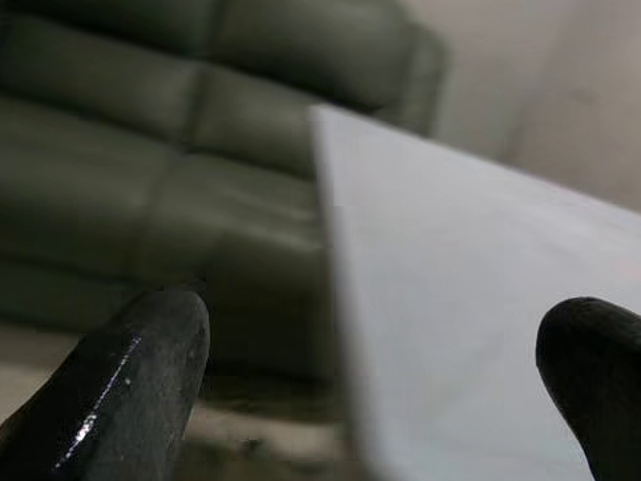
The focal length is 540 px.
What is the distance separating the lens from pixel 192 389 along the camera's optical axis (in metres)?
0.090

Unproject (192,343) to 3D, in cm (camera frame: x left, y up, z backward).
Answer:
(2.1, -1.7, -8.9)

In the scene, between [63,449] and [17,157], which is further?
[17,157]

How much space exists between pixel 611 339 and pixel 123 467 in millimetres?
72

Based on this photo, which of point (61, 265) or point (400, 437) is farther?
point (61, 265)

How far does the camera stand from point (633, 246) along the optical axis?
2.353ft

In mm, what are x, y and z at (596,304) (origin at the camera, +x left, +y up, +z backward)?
(-48, -11, -91)

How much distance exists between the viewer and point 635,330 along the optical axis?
0.080 meters

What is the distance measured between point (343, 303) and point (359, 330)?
27 mm

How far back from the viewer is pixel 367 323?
29.8 cm

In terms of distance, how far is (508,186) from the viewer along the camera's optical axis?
751 mm

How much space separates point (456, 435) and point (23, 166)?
90.5 cm

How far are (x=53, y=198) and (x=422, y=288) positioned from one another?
0.754m

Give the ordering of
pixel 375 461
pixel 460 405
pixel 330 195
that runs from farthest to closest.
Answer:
pixel 330 195 → pixel 460 405 → pixel 375 461

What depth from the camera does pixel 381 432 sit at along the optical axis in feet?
0.721

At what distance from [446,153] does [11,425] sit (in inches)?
30.17

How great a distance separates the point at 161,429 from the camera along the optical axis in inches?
3.03

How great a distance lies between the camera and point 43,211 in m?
0.906

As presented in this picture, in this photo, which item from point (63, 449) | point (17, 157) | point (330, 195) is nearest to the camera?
point (63, 449)

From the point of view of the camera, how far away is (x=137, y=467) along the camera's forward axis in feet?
0.226

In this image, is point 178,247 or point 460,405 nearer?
point 460,405

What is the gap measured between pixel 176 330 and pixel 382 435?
158 millimetres

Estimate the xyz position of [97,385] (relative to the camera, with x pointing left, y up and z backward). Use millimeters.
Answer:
(27, -18, -65)
